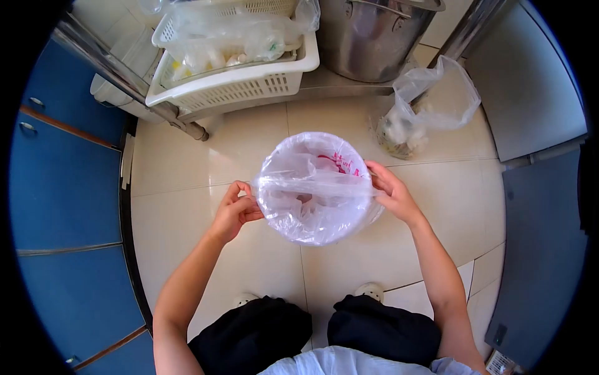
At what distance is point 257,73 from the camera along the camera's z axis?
10.19 inches

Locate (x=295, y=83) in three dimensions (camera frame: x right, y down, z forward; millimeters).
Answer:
(-14, -210, 350)

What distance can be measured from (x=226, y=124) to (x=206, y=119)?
76mm

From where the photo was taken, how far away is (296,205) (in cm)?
38.7

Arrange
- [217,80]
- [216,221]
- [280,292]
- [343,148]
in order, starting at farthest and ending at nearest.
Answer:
1. [280,292]
2. [343,148]
3. [216,221]
4. [217,80]

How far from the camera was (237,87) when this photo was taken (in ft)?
1.088

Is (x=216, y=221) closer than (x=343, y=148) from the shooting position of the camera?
Yes

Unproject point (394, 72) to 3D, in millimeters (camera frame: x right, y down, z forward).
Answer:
(228, -281, 370)

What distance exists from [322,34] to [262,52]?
0.199 m

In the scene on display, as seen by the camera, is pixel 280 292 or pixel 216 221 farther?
pixel 280 292

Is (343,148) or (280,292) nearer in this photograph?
(343,148)

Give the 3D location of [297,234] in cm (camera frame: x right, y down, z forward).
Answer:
(-0.9, 8.4, 33.6)

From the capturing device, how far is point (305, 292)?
53.7 centimetres

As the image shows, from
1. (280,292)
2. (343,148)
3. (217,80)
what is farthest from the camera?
(280,292)

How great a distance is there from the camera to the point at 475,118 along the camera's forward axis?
520mm

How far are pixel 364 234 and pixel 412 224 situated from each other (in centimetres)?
25.2

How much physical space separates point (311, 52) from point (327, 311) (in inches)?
25.54

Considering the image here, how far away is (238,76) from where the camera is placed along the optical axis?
0.849 feet

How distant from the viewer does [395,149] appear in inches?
19.50

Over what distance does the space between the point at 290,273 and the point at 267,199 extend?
373 mm

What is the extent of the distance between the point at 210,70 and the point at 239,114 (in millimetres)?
318

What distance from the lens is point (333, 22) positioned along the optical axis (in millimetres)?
295

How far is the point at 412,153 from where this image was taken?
501mm
